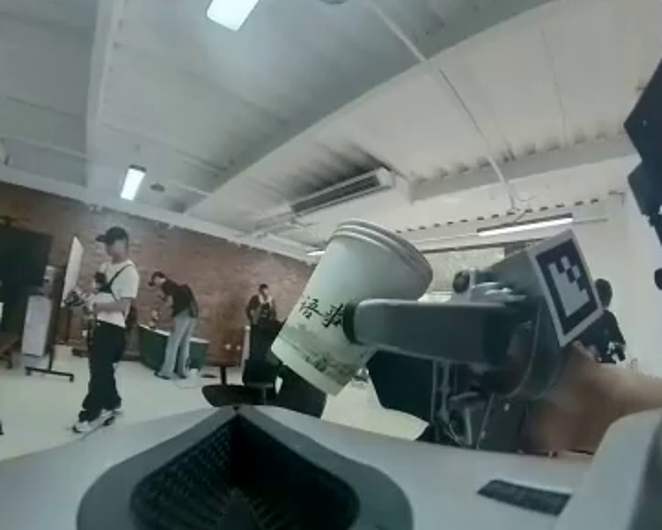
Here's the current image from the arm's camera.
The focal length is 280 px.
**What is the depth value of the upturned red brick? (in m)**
Upturned red brick not found.

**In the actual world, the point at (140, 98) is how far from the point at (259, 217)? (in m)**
Approx. 3.15 metres.

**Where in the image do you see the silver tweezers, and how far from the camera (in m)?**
Not in this picture.

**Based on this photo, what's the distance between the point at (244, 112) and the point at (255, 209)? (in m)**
Approx. 2.48 metres.

